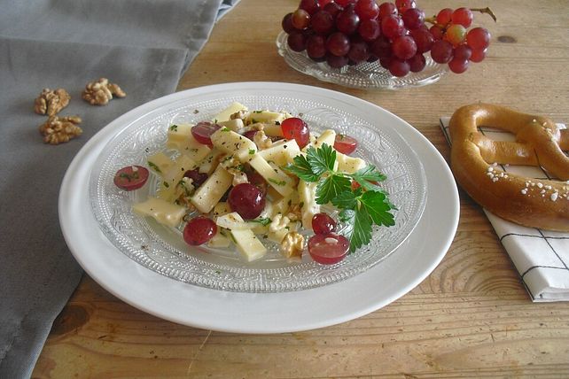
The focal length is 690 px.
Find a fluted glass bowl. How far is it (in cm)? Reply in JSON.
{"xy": [360, 71], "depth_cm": 62.8}
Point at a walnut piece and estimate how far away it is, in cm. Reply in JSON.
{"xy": [101, 92], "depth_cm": 58.5}
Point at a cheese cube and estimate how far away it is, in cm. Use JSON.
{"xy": [212, 190], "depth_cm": 44.4}
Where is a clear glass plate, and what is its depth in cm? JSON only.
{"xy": [228, 262], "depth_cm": 41.8}
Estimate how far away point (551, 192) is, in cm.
45.8
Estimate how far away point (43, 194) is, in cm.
49.2
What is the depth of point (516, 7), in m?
0.804
